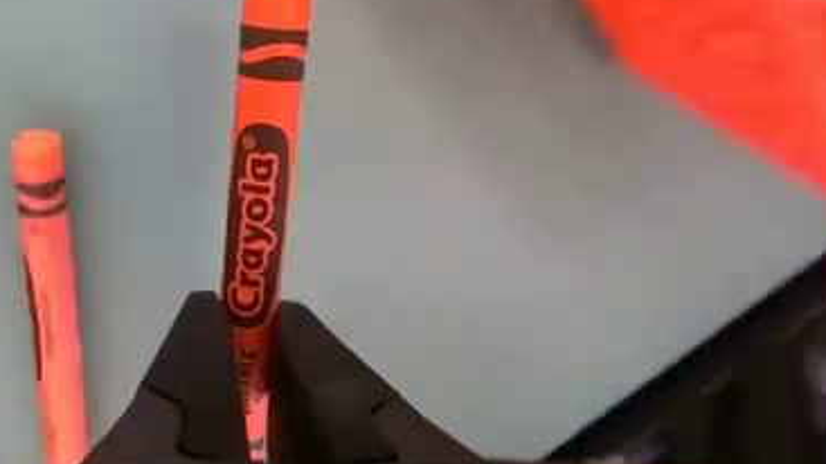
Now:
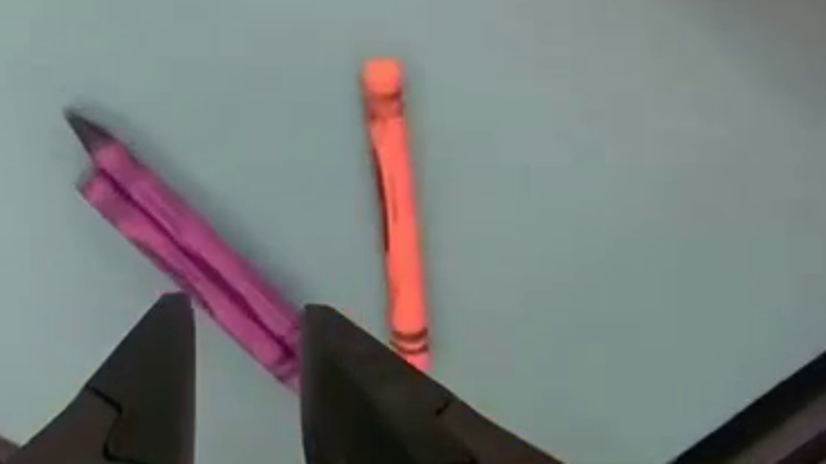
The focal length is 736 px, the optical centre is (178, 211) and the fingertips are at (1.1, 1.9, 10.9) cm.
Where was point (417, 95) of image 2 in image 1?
[87, 188]
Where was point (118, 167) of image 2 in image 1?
out of view
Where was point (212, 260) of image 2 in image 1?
out of view
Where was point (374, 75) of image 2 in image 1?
[29, 150]
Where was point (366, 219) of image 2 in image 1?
[16, 342]
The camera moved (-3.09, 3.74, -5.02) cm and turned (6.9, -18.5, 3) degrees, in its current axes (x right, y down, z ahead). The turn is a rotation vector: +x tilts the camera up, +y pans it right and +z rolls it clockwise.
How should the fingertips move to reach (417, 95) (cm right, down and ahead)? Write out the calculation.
Same point in image 1: (87, 188)
Lens distortion: small
Corrected for the turn = (87, 188) rotated by (-6.9, 18.5, -3) degrees = (329, 276)
Disparity in y = 276 - 95 = 181 px
Pixels from centre = 276 - 211 = 65 px
Depth = (focal length * move down - pixels from centre * move ahead) / disparity = (736 * 3.74 - 65 * (-5.02)) / 181 = (2752.64 - (-326.3)) / 181 = 3078.94 / 181 = 17.0 cm
Right of the camera = (x - centre x) * depth / focal length = (417 - 178) * 17.0 / 736 = 5.5 cm
Down from the camera = (y - centre y) * depth / focal length = (95 - 211) * 17.0 / 736 = -2.7 cm
Offset = (right, down, depth) - fingertips = (5.5, -2.7, 17.0) - (1.1, 1.9, 10.9) = (4.4, -4.6, 6.1) cm
Between the fingers? no
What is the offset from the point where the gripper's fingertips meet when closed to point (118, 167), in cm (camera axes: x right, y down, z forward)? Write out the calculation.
Same point in image 1: out of view, so can't triangulate
Depth by eye ~ 17.6 cm
Right of the camera = (x - centre x) * depth / focal length = (118 - 178) * 17.6 / 736 = -1.4 cm
Down from the camera = (y - centre y) * depth / focal length = (167 - 211) * 17.6 / 736 = -1.1 cm
Offset = (right, down, depth) - fingertips = (-1.4, -1.1, 17.6) - (1.1, 1.9, 10.9) = (-2.5, -3.0, 6.7) cm
Between the fingers? no
